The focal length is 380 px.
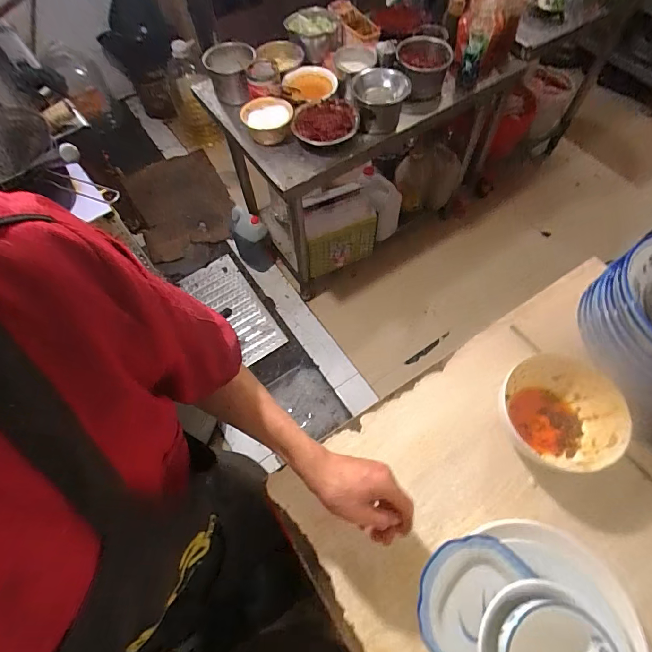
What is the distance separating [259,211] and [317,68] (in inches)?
26.41

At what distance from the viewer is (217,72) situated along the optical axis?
3.735ft

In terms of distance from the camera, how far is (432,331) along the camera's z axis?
5.594ft

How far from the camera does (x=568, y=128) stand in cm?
213.0

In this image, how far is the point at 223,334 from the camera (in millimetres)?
403

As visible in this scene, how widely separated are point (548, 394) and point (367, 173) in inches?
48.36

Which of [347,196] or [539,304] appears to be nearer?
[539,304]

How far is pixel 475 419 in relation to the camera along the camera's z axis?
21.80 inches

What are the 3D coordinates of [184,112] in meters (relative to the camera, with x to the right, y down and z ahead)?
(-0.753, -1.134, 2.008)

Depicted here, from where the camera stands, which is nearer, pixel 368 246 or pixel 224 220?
pixel 368 246

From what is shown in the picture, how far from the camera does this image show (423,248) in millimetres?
1818

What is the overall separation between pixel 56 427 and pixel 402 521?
1.208 ft

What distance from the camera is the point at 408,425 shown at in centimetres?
55.5

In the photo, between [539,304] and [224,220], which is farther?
[224,220]

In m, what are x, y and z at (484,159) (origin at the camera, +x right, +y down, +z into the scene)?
(0.768, -0.805, 1.834)

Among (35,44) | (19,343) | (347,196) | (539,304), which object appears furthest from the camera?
(35,44)

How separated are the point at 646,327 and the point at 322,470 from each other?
445 millimetres

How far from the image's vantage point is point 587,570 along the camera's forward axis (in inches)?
17.39

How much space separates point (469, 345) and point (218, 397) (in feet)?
1.32

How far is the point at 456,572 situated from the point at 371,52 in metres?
1.32

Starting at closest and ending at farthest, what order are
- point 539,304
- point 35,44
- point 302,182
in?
1. point 539,304
2. point 302,182
3. point 35,44

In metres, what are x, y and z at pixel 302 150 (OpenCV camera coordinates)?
(-0.069, -0.505, 1.093)

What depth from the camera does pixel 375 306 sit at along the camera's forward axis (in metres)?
1.76
